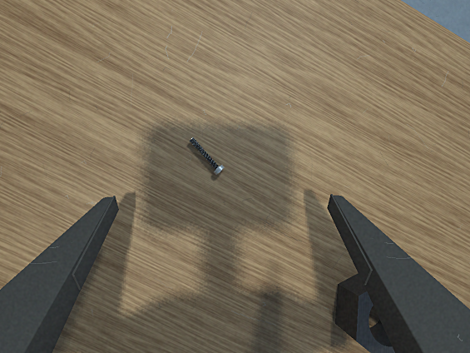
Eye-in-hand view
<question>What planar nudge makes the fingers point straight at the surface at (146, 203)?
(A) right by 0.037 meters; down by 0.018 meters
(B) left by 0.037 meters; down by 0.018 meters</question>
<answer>(B) left by 0.037 meters; down by 0.018 meters</answer>
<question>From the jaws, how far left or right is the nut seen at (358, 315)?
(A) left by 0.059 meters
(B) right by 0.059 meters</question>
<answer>(B) right by 0.059 meters</answer>
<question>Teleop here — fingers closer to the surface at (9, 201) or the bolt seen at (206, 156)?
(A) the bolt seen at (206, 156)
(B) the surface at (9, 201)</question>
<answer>(A) the bolt seen at (206, 156)</answer>
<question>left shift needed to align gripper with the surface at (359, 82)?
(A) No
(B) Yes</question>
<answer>(A) No</answer>
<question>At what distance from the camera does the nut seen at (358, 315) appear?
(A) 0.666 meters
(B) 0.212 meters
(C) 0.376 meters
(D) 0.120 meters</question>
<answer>(D) 0.120 meters</answer>
